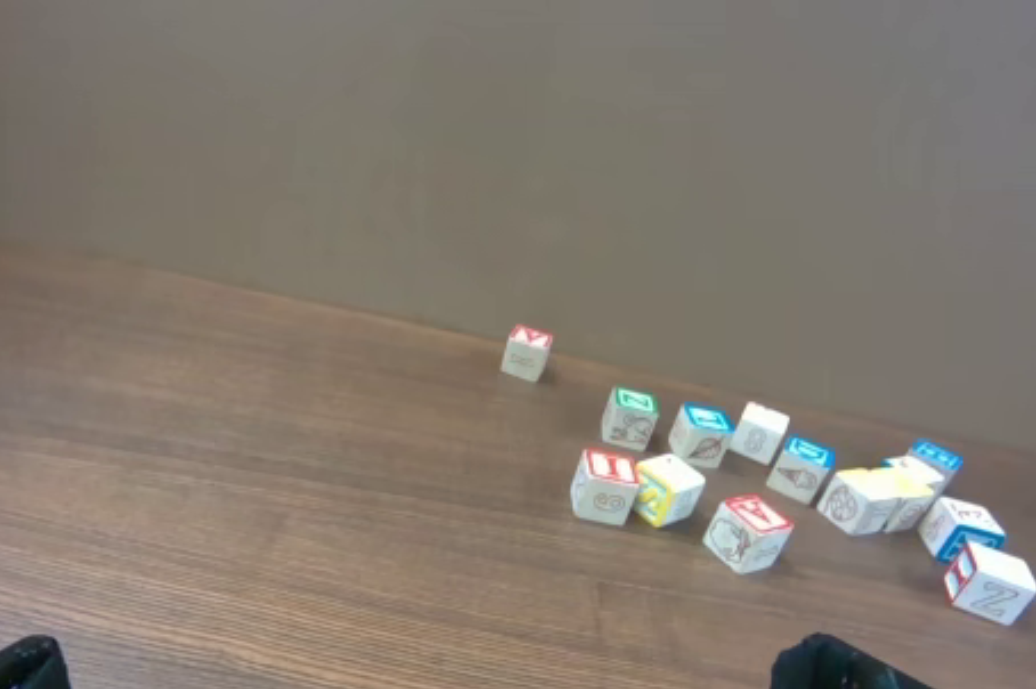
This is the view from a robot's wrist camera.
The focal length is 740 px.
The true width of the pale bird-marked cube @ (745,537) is 4 centimeters.
